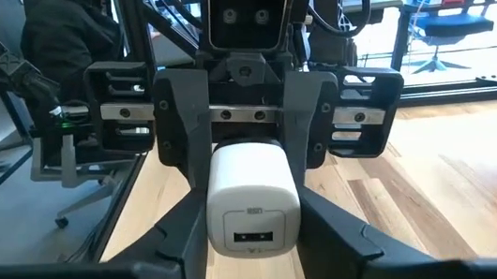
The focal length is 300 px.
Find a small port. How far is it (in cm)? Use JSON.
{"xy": [240, 236], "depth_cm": 9.3}
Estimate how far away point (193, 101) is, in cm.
15.2
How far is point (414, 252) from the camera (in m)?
0.06
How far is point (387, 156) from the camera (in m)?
0.47
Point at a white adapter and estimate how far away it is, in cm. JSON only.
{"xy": [252, 207], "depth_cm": 8.9}
